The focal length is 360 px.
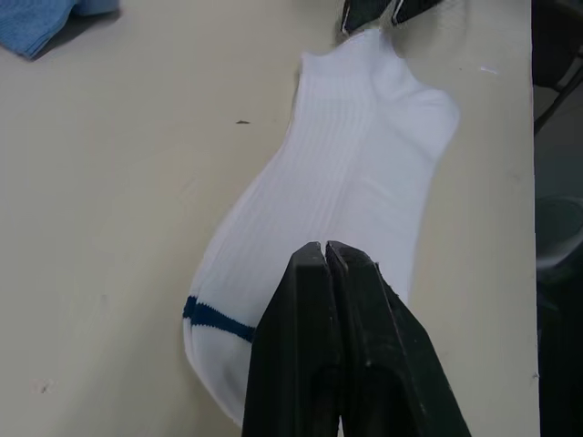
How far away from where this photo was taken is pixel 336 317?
0.212 ft

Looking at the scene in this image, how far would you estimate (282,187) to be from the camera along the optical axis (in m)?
0.162

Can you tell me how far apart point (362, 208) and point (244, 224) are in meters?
0.058

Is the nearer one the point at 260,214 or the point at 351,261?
the point at 351,261

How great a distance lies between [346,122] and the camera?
0.192m

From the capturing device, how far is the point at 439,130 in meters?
0.215

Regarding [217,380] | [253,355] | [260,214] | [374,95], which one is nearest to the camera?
[253,355]

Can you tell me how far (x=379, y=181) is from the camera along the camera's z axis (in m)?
0.180

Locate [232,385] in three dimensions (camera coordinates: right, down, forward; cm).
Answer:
(-1.7, 4.7, 10.0)

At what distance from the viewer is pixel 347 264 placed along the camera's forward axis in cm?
7.4

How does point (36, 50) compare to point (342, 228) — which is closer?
point (342, 228)

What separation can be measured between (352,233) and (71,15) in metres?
0.247

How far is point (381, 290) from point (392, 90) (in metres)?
0.185

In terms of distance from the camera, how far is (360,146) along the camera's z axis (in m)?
0.187

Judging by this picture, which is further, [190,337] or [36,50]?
[36,50]

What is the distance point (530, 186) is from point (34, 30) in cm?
31.2

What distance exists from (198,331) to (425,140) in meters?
0.166

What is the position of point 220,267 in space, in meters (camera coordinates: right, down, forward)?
(-0.024, 0.017, 0.122)

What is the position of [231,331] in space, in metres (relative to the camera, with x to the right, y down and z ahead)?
(-0.018, 0.034, 0.108)

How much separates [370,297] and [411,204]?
0.124 m

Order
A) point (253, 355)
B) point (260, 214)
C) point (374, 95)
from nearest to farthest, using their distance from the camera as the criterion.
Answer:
point (253, 355)
point (260, 214)
point (374, 95)

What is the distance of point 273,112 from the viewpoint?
213 mm

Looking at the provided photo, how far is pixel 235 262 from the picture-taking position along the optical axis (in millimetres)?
124
